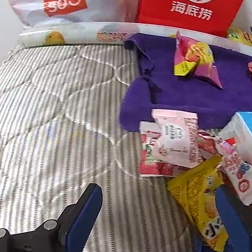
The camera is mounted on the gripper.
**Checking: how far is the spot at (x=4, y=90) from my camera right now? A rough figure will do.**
Roughly 28 cm.

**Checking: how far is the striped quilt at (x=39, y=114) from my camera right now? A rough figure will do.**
Roughly 25 cm.

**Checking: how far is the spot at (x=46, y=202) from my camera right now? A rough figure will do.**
Roughly 18 cm.

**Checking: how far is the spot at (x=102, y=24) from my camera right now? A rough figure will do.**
Roughly 34 cm.

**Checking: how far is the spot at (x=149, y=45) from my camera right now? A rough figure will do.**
Roughly 35 cm.

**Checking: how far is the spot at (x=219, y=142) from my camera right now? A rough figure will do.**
Roughly 19 cm.

